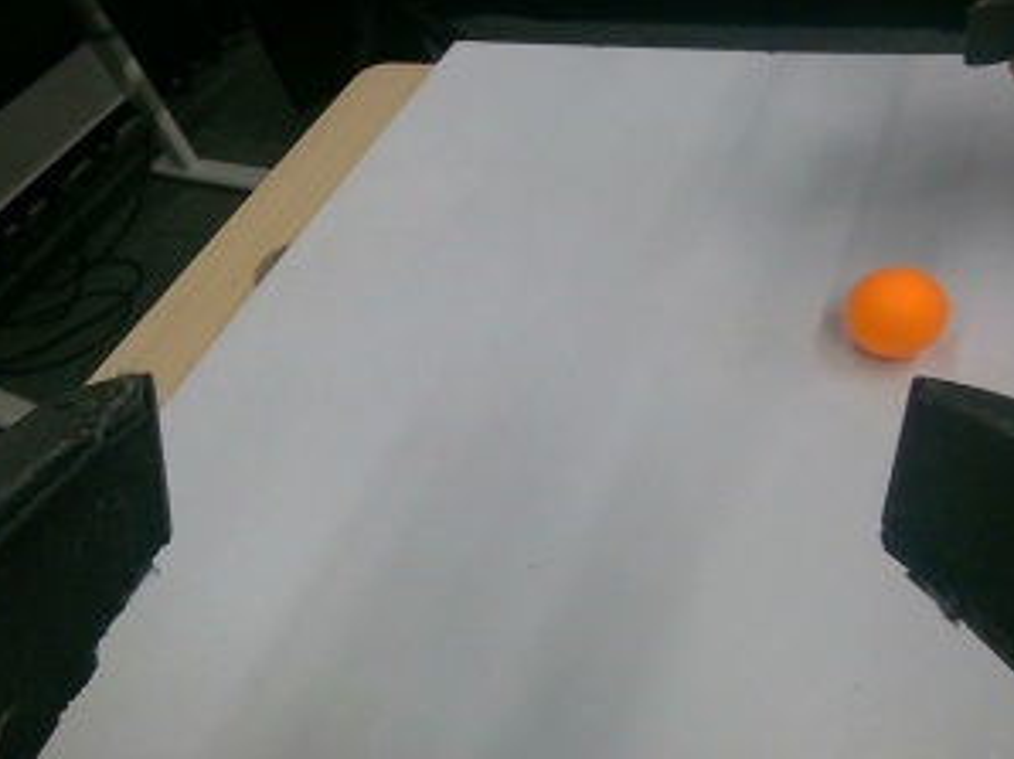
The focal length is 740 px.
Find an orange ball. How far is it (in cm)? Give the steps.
Position in the image: (896, 308)
Opposite edges: (896, 270), (896, 359)
Apparent size = 359 - 270 = 89 px
Physical size: about 3.8 cm
Depth = focal length * physical size / apparent size = 740 * 3.8 / 89 = 31.6 cm
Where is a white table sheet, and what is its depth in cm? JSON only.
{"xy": [532, 420], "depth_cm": 36.7}
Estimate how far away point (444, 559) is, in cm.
33.2
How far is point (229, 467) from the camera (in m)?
0.396
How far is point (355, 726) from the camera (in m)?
0.297
